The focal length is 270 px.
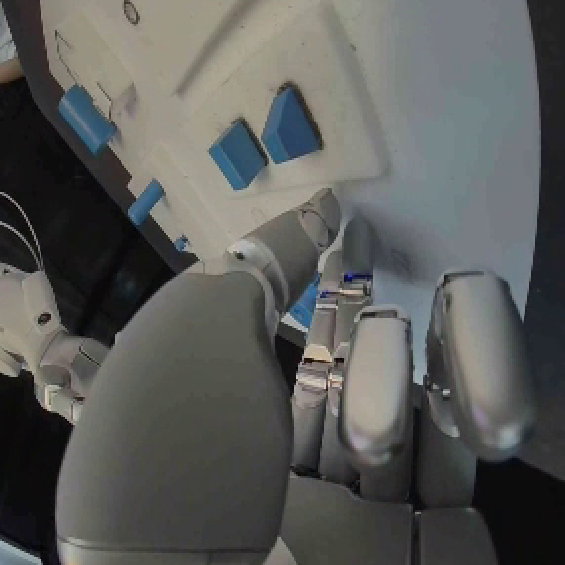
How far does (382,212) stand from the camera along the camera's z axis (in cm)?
11.4

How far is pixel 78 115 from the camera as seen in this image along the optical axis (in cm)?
19.8

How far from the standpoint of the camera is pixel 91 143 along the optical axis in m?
0.214

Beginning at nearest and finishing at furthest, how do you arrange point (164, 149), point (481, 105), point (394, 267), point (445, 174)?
point (481, 105), point (445, 174), point (394, 267), point (164, 149)

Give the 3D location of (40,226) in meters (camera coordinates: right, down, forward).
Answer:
(-0.875, -0.191, 0.725)

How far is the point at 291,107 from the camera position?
0.288 feet

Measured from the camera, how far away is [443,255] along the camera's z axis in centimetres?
10.6

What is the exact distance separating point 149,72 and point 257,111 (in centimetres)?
9.3

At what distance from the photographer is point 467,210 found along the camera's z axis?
8.4cm

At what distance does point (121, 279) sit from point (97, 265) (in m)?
0.120

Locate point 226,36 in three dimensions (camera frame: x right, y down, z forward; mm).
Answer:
(-22, -83, 94)

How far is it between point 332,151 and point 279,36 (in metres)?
0.039

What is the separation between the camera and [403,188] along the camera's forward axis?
98mm

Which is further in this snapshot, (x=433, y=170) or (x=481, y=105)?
(x=433, y=170)

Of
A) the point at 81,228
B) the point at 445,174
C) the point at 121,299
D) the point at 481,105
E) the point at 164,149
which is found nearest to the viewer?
the point at 481,105

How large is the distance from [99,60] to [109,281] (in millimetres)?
1088

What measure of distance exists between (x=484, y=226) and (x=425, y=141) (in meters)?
0.033

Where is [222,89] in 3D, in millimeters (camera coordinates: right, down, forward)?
(-26, -70, 108)

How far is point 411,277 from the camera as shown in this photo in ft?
0.419

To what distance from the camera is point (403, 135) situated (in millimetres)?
83

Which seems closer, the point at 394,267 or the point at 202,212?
the point at 394,267

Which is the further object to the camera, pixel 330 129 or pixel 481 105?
pixel 330 129
